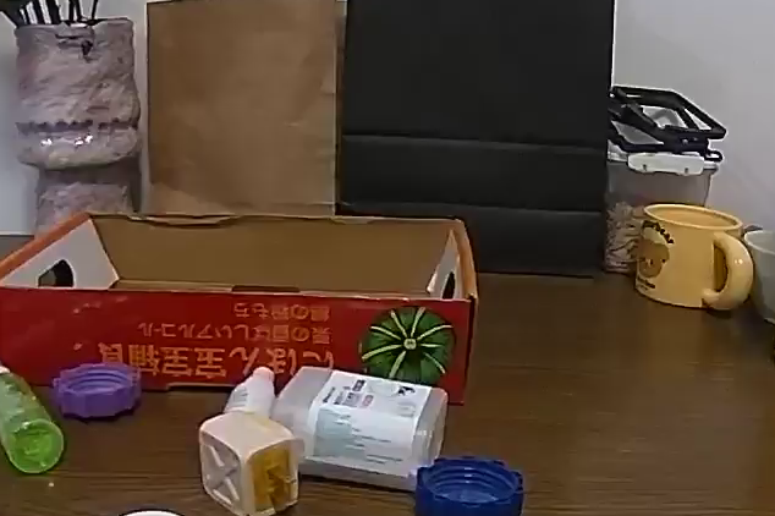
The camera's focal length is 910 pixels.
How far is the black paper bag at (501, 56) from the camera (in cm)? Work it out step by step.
Real size ≈ 25.1 cm
Edge pixels: (344, 49), (611, 62)
Size in the image = √((611 − 344)² + (62 − 49)²) = 267 px
Depth = focal length × real size / size in the image = 910 × 25.1 / 267 = 85.5 cm
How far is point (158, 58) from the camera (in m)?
0.906
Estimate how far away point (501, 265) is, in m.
0.871
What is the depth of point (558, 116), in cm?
81.9
